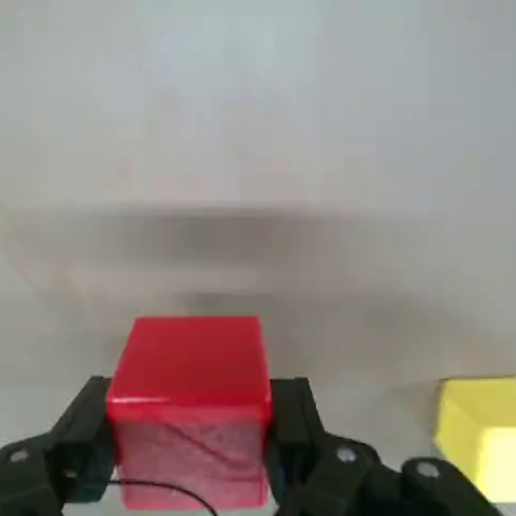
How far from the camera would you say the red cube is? about 11.4 cm
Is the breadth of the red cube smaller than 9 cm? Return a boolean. true
